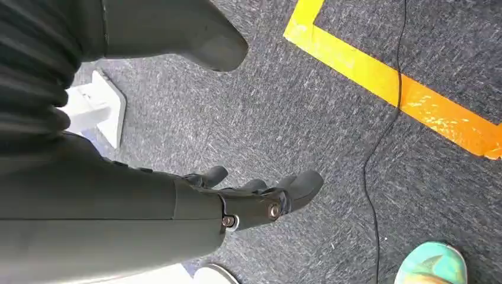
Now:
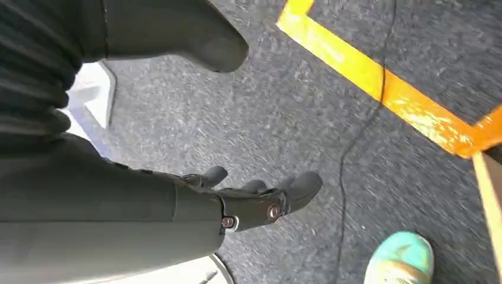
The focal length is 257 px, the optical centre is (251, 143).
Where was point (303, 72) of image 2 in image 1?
[313, 81]
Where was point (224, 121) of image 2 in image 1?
[234, 135]
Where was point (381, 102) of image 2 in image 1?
[397, 106]
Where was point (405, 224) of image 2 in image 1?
[432, 234]
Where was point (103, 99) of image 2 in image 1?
[114, 119]
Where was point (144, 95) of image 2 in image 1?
[154, 113]
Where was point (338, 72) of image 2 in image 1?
[349, 78]
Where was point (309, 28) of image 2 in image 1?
[317, 36]
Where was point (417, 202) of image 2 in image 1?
[444, 210]
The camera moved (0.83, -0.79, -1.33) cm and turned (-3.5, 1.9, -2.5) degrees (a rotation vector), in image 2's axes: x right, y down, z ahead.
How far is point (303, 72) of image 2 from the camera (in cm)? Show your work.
Match in image 1: (313, 81)
Lens distortion: small
Corrected for the turn = (313, 81) rotated by (3.5, -1.9, 2.5) degrees = (308, 67)
Shift in x = 308 - 303 = 5 px, too small to triangulate
Depth by eye ≈ 62.0 cm
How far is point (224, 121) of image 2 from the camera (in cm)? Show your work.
Match in image 1: (234, 135)
Lens distortion: small
Corrected for the turn = (234, 135) rotated by (3.5, -1.9, 2.5) degrees = (226, 118)
Shift in y = 118 - 121 = -3 px, too small to triangulate
Depth by eye ≈ 82.2 cm
